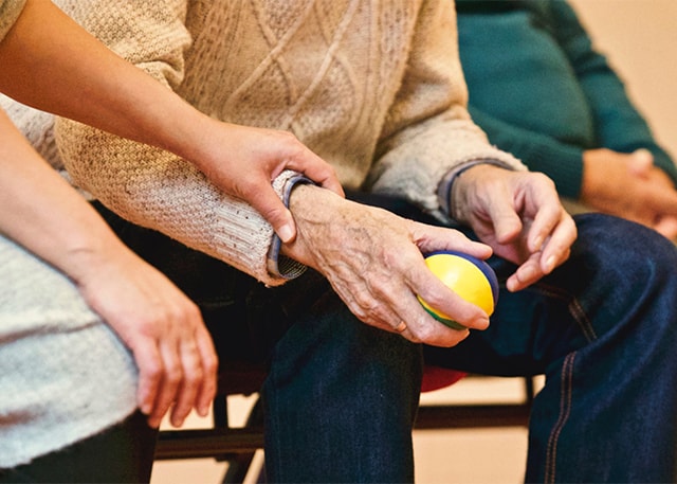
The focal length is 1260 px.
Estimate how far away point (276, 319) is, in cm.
105.3
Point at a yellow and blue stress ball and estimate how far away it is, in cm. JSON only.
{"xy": [463, 282], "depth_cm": 93.4}
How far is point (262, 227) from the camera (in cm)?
99.1
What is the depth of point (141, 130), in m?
0.97
